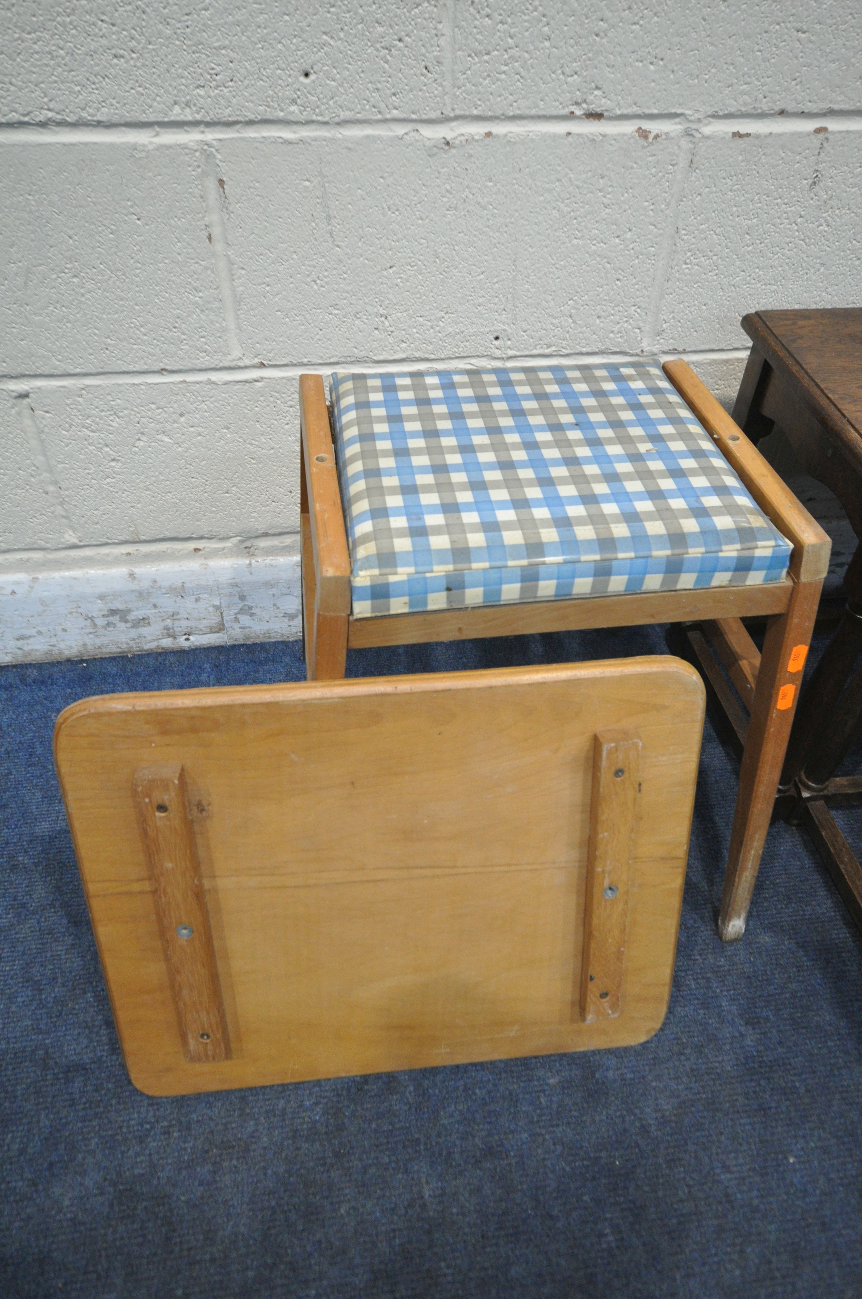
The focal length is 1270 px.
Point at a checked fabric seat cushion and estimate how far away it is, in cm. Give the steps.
Location: (537, 489)
Opposite edges: (339, 473), (771, 524)
Apparent size = √((771 − 339)² + (524 − 473)²) = 435 px
True size ≈ 36.4 cm
Distance = focal length × true size / apparent size = 1270 × 36.4 / 435 = 106.3 cm
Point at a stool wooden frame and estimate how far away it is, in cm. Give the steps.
Location: (604, 611)
Opposite edges: (304, 521), (798, 673)
Apparent size = √((798 − 304)² + (673 − 521)²) = 517 px
True size ≈ 44.0 cm
Distance = focal length × true size / apparent size = 1270 × 44.0 / 517 = 108.1 cm
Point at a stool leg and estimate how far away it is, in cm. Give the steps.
Location: (765, 751)
Opposite edges: (726, 941), (801, 582)
Apparent size = √((801 − 726)² + (941 − 582)²) = 367 px
True size ≈ 33.3 cm
Distance = focal length × true size / apparent size = 1270 × 33.3 / 367 = 115.2 cm
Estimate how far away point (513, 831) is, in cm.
105.0
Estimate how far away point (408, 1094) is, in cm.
114.9
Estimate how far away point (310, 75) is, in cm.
121.2
